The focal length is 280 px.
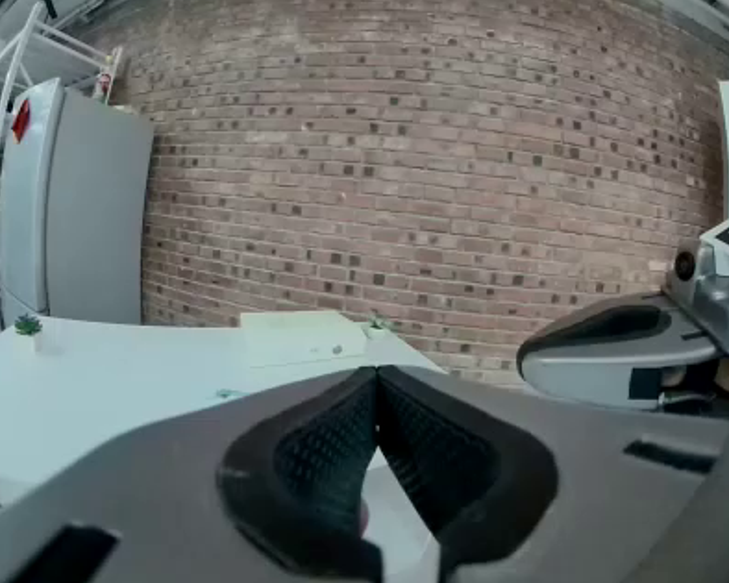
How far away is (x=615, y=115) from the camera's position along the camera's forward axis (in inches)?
32.01

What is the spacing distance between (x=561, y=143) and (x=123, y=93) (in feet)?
7.932

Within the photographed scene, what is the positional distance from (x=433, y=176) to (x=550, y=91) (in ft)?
2.141

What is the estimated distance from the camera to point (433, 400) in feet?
0.281

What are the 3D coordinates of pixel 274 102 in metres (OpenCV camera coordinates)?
(-0.406, -0.812, 1.016)

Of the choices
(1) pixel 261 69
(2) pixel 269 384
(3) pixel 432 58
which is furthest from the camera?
(1) pixel 261 69

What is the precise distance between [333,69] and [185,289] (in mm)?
1262

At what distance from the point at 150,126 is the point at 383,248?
129.8 centimetres

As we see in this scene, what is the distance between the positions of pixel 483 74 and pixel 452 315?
3.318 ft

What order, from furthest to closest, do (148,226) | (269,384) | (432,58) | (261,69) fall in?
(148,226) > (261,69) > (432,58) > (269,384)

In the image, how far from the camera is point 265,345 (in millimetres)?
701

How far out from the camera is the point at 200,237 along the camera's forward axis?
47.66 inches

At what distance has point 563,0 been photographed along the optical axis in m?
0.693

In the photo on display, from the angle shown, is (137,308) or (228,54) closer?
(228,54)

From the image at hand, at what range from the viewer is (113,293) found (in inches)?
43.17

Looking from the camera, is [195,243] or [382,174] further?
[195,243]

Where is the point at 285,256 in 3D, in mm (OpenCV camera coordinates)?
(-334, -143, 1161)

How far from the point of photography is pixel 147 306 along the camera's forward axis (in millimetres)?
1363

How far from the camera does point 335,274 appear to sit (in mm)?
1147

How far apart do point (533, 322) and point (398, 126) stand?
3.230 feet

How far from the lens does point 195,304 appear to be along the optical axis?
4.252 ft

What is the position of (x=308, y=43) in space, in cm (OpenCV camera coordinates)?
(-26.6, -109.1, 93.0)
